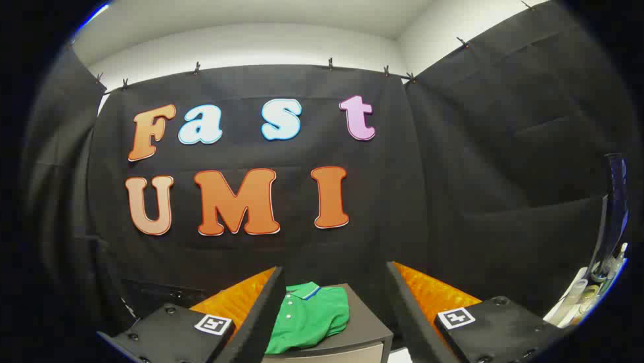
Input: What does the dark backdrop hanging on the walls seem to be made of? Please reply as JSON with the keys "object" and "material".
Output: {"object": "dark backdrop", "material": "fabric"}
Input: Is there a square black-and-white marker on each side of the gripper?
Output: Yes, there is a square black-and-white marker on both sides of the gripper.
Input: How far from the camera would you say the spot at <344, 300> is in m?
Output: 0.451 meters
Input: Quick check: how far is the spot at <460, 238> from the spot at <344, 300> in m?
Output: 0.768 meters
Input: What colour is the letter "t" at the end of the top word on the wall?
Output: Pinkish purple
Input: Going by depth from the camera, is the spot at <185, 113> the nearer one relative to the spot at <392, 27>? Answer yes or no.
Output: yes
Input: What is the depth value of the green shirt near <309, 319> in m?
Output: 0.375 meters
